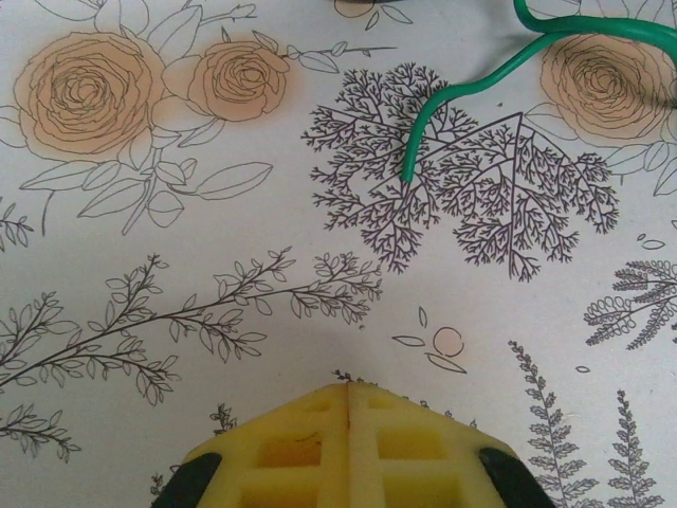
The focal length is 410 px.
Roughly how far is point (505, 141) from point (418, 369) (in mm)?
66

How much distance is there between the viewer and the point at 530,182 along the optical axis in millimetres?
110

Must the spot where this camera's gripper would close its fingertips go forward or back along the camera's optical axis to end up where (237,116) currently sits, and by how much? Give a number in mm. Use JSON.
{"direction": "forward", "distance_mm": 18}

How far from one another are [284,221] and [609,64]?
0.349ft

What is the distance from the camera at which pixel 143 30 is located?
11.7cm

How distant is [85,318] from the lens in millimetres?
98

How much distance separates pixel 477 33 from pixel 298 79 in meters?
0.055

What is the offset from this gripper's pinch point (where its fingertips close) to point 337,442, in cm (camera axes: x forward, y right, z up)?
(-2.8, -0.2, 0.4)

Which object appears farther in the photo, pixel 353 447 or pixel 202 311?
pixel 202 311

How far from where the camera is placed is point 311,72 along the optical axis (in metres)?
0.116

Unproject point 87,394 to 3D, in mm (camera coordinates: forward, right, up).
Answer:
(94, -59, -32)

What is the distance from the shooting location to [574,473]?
0.308 ft

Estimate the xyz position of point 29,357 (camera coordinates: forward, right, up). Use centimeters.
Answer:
(9.5, -7.3, -2.4)

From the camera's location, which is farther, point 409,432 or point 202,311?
point 202,311

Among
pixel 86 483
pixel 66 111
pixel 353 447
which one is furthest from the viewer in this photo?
pixel 66 111

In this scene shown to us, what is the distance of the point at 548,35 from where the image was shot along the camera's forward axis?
11.6 centimetres

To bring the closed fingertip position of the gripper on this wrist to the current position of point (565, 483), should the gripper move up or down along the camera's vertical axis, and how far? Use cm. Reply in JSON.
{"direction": "down", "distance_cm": 1.8}

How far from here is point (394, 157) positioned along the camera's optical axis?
0.111 m

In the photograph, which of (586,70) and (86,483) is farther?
(586,70)

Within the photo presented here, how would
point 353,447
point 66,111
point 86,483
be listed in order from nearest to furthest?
point 353,447 < point 86,483 < point 66,111

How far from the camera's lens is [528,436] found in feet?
0.313

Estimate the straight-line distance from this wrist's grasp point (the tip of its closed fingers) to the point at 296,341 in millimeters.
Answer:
19

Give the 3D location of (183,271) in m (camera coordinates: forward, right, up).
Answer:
(0.101, -0.039, -0.004)

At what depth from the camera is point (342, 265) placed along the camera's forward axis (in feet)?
0.339

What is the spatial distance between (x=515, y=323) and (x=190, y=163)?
0.304ft

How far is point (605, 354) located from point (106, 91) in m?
0.147

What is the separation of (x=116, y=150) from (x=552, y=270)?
118 mm
